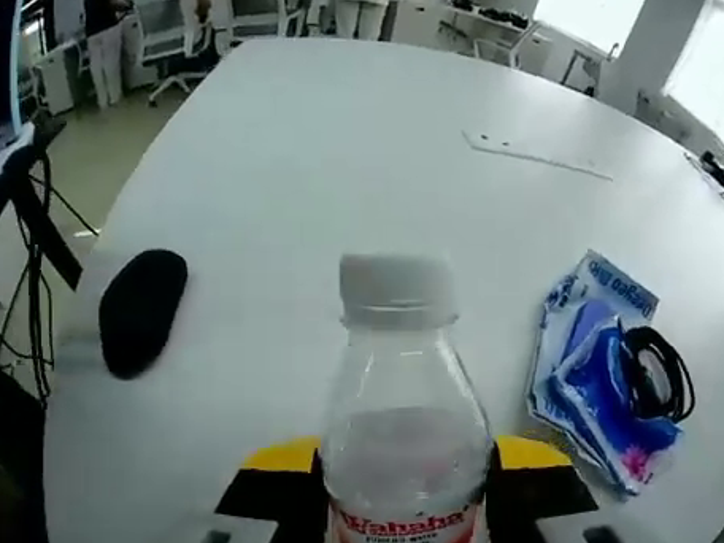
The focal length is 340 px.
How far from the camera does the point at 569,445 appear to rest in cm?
18.1

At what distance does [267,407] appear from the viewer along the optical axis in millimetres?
193

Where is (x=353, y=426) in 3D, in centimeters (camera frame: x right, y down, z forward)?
(-0.3, 3.8, 7.7)

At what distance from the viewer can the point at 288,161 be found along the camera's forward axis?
0.354m

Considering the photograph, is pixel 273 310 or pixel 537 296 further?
pixel 537 296

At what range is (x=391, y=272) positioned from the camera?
2.87 inches

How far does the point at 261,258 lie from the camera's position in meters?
0.267

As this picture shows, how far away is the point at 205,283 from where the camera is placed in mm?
246

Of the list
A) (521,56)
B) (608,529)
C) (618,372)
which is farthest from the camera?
(521,56)

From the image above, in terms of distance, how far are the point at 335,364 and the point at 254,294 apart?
82mm

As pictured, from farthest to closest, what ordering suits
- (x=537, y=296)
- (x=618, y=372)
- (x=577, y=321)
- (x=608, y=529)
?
(x=537, y=296) → (x=577, y=321) → (x=618, y=372) → (x=608, y=529)

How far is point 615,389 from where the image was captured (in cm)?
17.9

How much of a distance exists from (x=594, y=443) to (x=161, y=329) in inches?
12.31

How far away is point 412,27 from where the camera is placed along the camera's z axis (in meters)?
2.380

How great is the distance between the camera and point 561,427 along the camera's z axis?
0.170 m

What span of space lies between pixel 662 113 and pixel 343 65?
2.287m

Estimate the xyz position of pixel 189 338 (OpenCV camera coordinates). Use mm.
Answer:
(-126, 46, 216)

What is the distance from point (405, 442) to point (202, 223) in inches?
11.04

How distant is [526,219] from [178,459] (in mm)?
387

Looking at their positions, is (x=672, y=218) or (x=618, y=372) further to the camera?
(x=672, y=218)

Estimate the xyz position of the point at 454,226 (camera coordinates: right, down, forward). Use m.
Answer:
(0.089, -0.044, 0.312)

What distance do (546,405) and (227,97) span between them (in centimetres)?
58.1

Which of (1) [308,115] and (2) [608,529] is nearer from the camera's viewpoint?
(2) [608,529]
